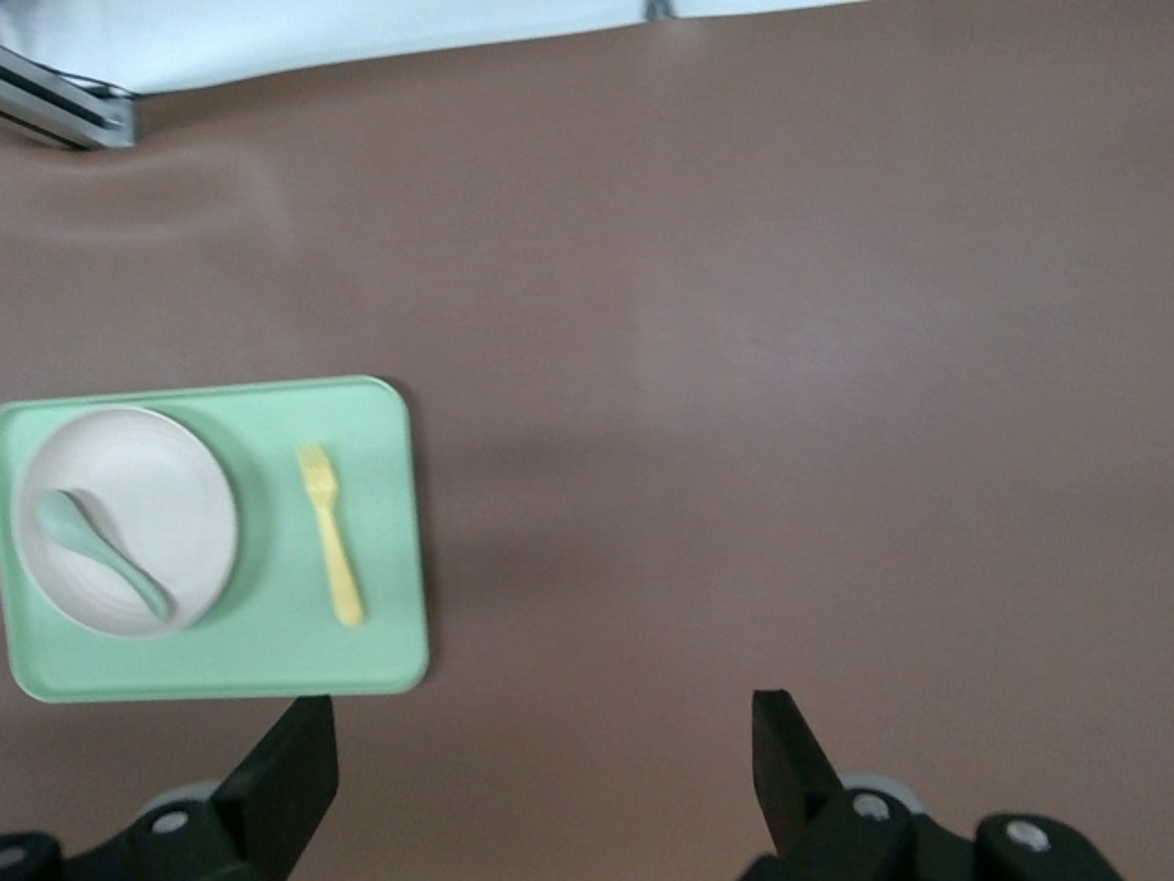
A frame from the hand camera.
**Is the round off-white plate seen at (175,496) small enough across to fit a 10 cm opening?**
no

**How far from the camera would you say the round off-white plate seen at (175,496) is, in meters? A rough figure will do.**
About 0.60 m.

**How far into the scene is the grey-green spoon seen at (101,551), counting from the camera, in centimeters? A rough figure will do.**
Roughly 60 cm.

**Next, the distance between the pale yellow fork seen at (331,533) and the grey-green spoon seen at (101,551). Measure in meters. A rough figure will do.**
roughly 0.20 m

